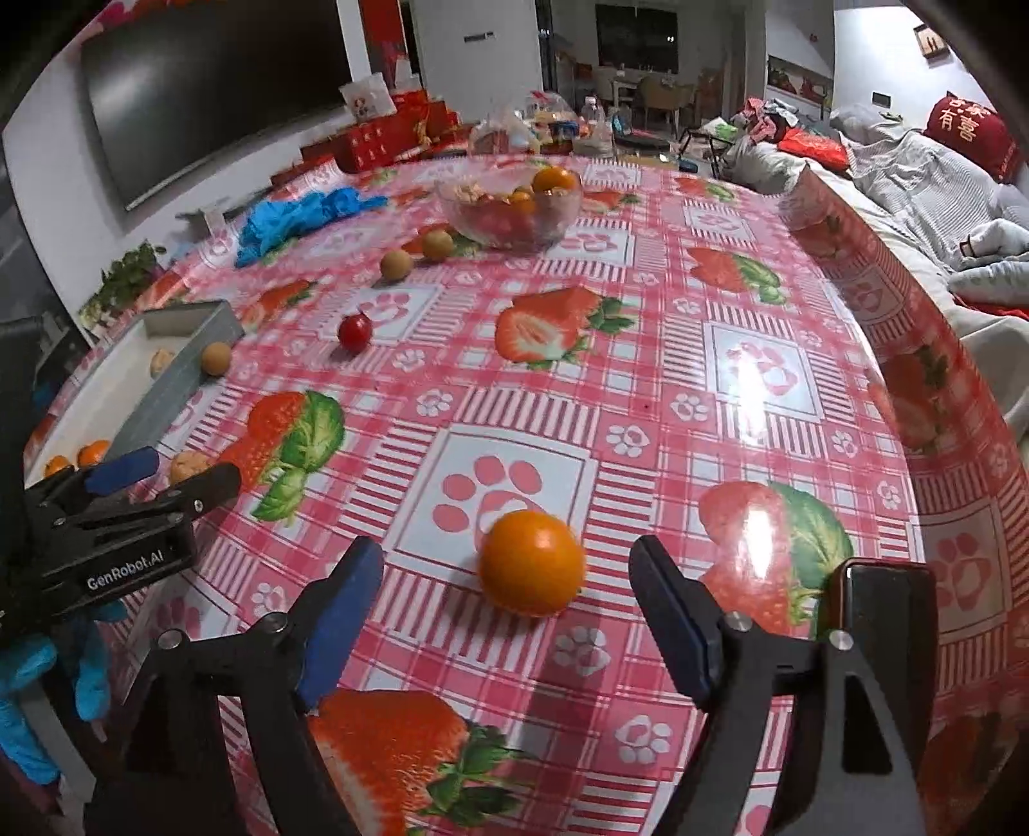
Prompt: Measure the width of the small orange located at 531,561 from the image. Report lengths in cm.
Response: about 3.4 cm

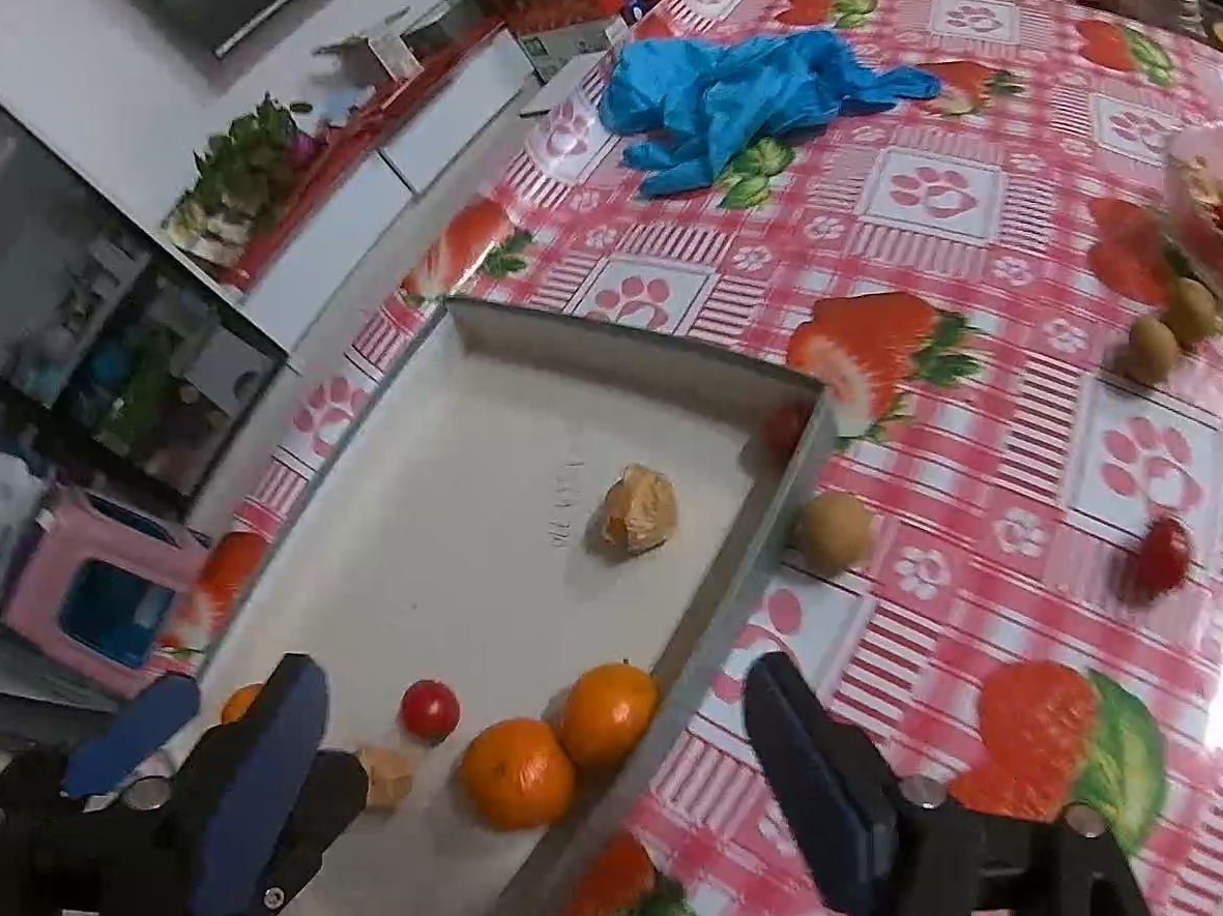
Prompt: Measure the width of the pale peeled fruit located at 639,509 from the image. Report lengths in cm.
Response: about 2.8 cm

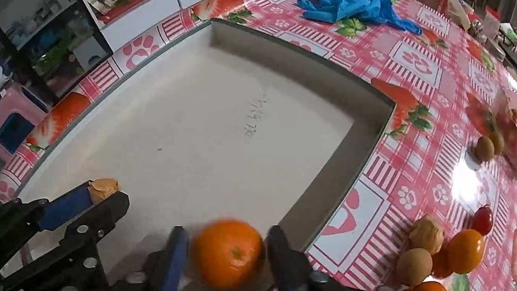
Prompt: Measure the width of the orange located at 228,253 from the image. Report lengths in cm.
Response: about 3.8 cm

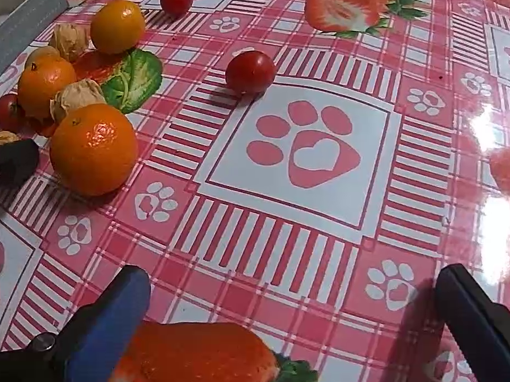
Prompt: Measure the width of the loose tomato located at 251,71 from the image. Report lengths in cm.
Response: about 2.4 cm

